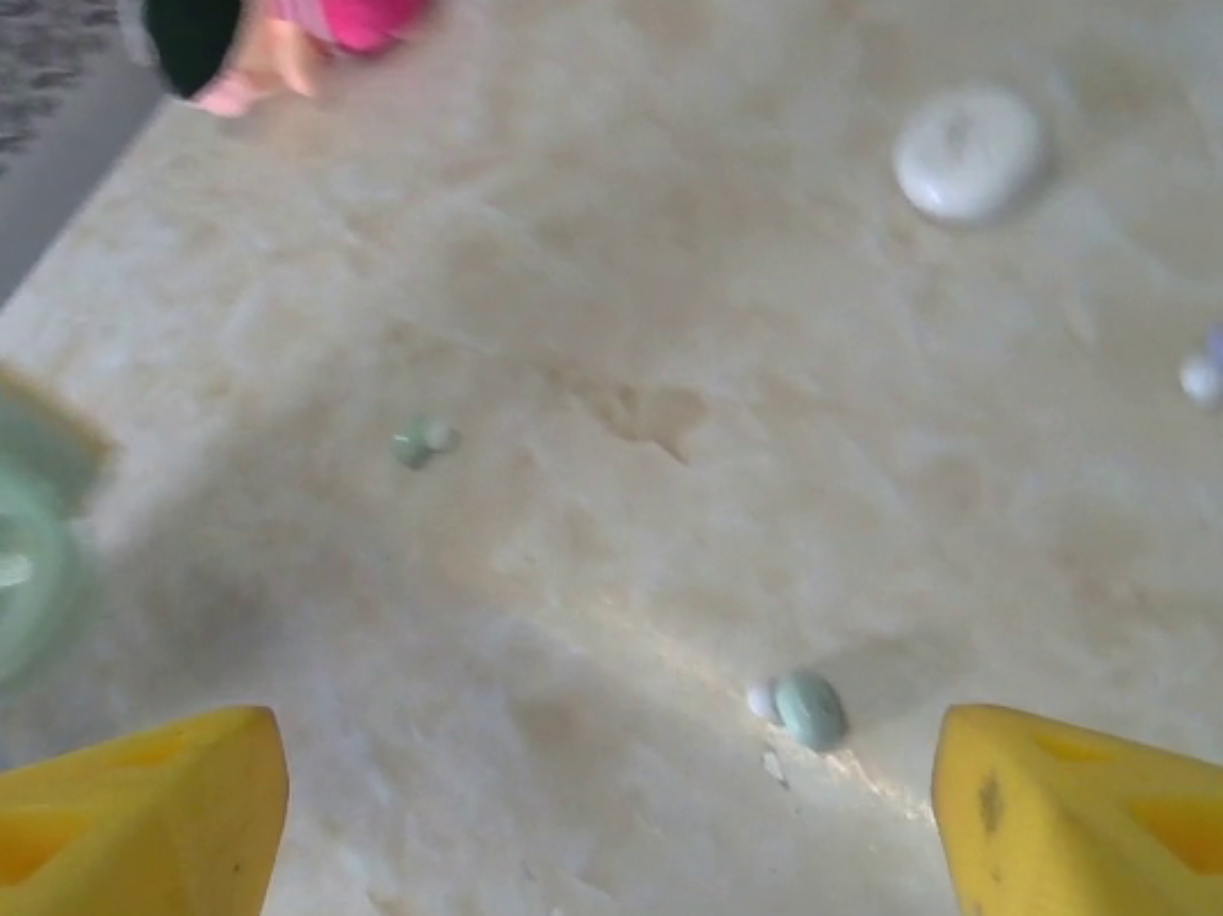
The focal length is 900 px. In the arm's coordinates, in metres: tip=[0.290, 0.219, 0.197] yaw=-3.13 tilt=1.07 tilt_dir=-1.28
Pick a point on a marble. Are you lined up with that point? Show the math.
Marble: pixel (789, 424)
Where the gripper would land if it went straight down: (915, 877)
Error right in the image ≈ -0.016 m
Error up in the image ≈ 0.139 m
Image right, in the arm's axes = (cos(yaw), sin(yaw)) = (cos(-3.13), sin(-3.13)) = (-1.000, -0.012)
Image up, in the arm's axes = (-sin(yaw), cos(yaw)) = (0.012, -1.000)
Move = error right × image right + error up × image up = -0.016 × (-1.000, -0.012) + 0.139 × (0.012, -1.000) = (0.018, -0.139) m
Target = tip + move = (0.290, 0.219) + (0.018, -0.139) = (0.308, 0.080) m
Length of the move = √(0.018² + (-0.139)²) = 0.140 m
Lined up (within 0.02 m)? 0.140 ≥ 0.02, so no
